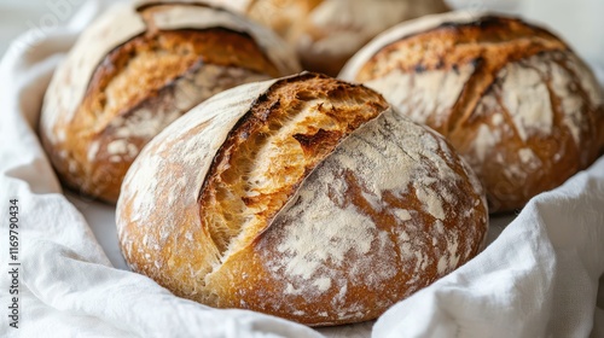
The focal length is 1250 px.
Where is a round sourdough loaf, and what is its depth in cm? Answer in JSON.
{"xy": [301, 204], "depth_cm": 71.6}
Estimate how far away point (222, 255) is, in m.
0.721
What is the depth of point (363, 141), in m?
0.749
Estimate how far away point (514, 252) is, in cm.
73.5
